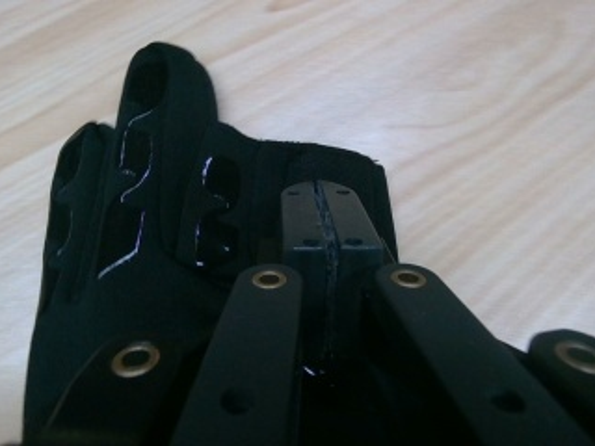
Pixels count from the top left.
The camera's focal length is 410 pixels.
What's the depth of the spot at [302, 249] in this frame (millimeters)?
Maybe 82mm.
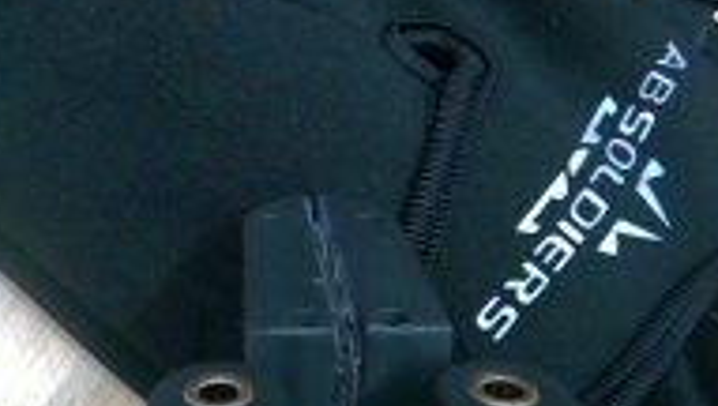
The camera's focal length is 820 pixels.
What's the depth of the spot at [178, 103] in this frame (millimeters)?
Maybe 104mm.
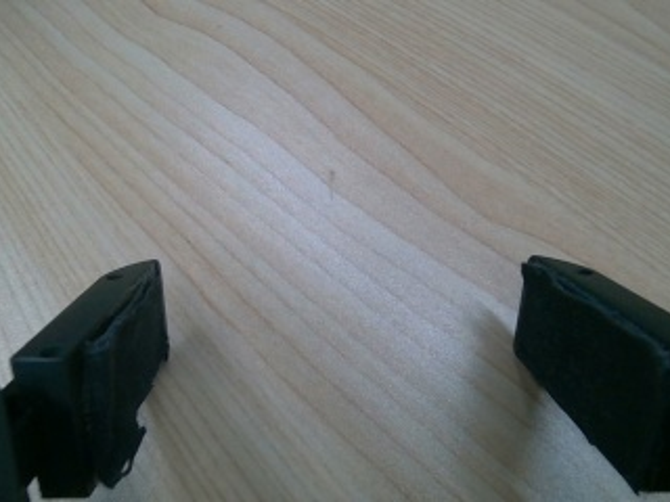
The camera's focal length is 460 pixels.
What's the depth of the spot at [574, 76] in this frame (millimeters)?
Maybe 155mm.
